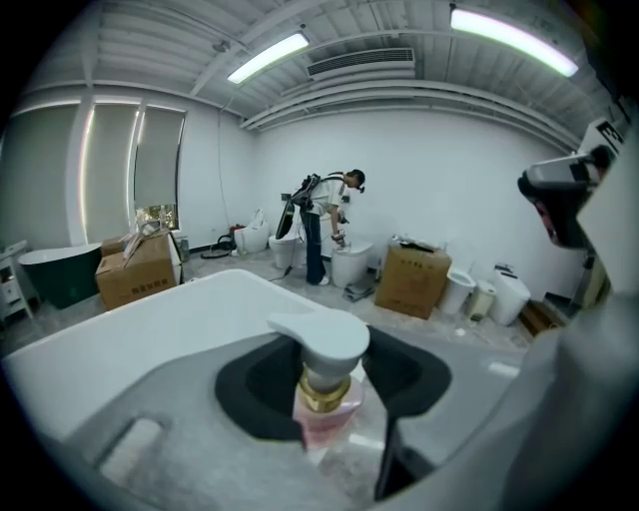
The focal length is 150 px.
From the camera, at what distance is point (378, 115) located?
1.663 metres

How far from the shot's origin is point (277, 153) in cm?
251.3

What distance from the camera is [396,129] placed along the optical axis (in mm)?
1623

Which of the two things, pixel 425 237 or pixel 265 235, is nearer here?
pixel 425 237

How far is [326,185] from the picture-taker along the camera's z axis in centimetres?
144.8

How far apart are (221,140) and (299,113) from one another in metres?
1.505

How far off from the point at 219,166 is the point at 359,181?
256.1 centimetres

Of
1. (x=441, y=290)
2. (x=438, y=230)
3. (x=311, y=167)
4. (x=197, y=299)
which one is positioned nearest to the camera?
(x=197, y=299)

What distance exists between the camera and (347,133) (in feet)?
6.288

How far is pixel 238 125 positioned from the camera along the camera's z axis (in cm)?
222.1

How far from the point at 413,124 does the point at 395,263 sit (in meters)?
1.908

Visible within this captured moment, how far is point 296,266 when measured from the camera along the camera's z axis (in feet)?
6.985

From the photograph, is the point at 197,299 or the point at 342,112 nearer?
the point at 197,299

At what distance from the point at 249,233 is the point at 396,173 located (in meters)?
2.419

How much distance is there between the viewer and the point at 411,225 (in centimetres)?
185.4

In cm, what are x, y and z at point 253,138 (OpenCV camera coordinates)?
(-157.9, -238.2, 258.4)

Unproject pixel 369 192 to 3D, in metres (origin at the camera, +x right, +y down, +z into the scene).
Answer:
(0.589, -0.815, 1.999)
